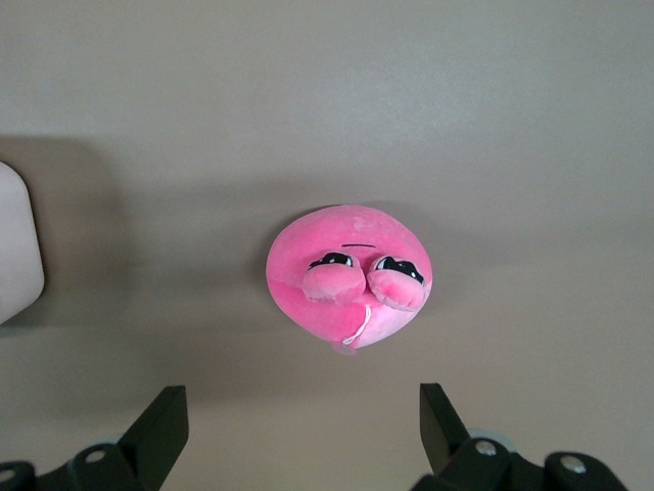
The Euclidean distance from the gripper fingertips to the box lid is 449 millimeters.
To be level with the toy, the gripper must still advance 169 millimeters.
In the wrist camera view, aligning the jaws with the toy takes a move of 28 millimeters to the right and 19 millimeters up.
